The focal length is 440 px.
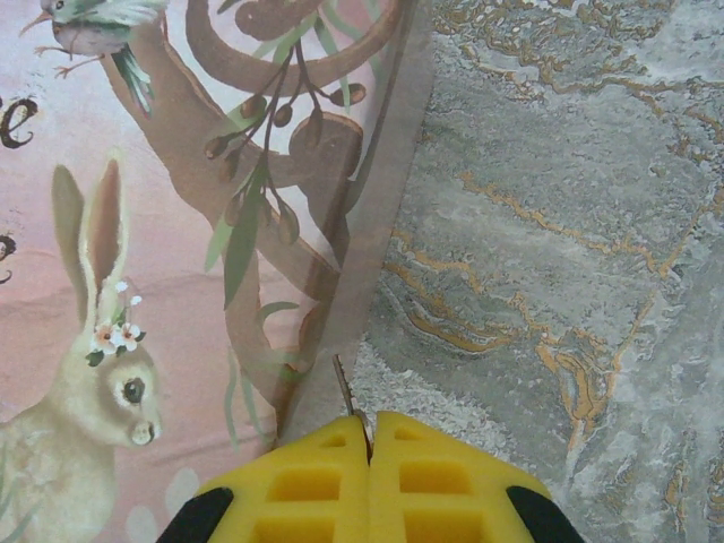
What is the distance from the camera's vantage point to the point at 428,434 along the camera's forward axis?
0.260 ft

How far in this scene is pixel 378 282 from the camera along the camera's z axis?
0.16 m

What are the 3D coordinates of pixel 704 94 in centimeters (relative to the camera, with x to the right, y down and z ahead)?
(11.3, -5.9, 14.5)

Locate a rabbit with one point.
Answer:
(108,391)

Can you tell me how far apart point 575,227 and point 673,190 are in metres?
0.03

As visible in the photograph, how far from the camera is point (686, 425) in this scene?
13.9cm

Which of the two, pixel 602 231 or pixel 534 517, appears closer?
pixel 534 517

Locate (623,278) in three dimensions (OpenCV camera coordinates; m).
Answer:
(0.086, 0.003, 0.146)

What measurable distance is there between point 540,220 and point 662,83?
0.06m

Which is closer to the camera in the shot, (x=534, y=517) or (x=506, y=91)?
(x=534, y=517)

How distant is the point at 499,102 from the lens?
0.515ft

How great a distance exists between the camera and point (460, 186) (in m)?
0.16

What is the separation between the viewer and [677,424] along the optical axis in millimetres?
140

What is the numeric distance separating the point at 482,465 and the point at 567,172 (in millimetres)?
117

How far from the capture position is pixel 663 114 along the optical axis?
147mm

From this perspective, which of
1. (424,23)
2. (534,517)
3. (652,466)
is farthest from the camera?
(424,23)

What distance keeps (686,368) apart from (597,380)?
0.03 metres

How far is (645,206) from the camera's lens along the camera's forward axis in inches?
5.76
